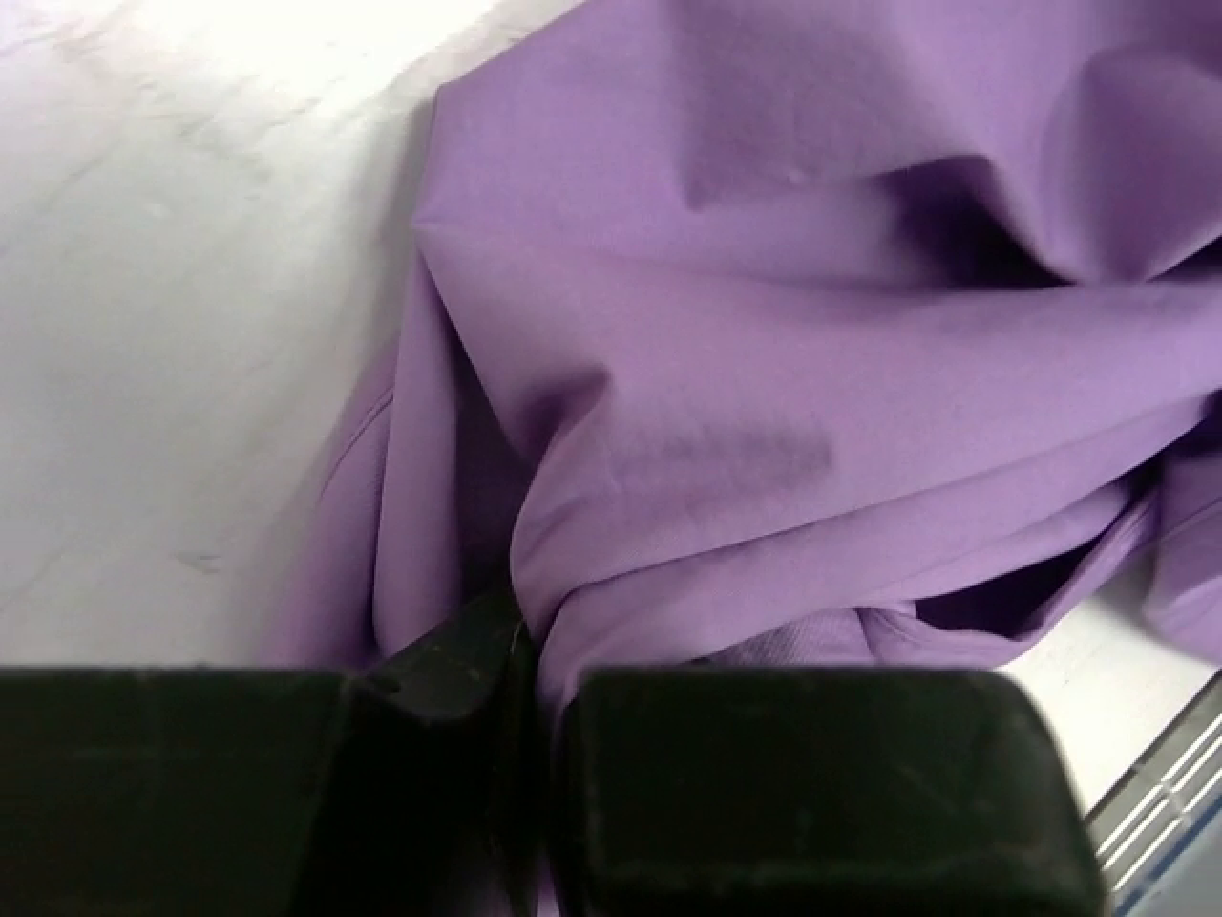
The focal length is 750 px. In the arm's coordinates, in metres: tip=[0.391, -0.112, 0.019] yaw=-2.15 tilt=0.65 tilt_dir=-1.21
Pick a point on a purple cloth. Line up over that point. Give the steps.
Purple cloth: at (802, 383)
Where the gripper would land: (564, 543)
Error right in the picture ~ 0.030 m
Error up in the picture ~ 0.038 m
Picture right, in the arm's axes = (cos(yaw), sin(yaw)) = (cos(-2.15), sin(-2.15)) = (-0.547, -0.837)
Picture up, in the arm's axes = (-sin(yaw), cos(yaw)) = (0.837, -0.547)
Move = error right * picture right + error up * picture up = 0.030 * (-0.547, -0.837) + 0.038 * (0.837, -0.547) = (0.015, -0.046) m
Goal = tip + move = (0.391, -0.112) + (0.015, -0.046) = (0.406, -0.158) m
Distance to move = sqrt(0.015**2 + (-0.046)**2) = 0.048 m
Lined up already (within 0.02 m)? 0.048 >= 0.02, so no
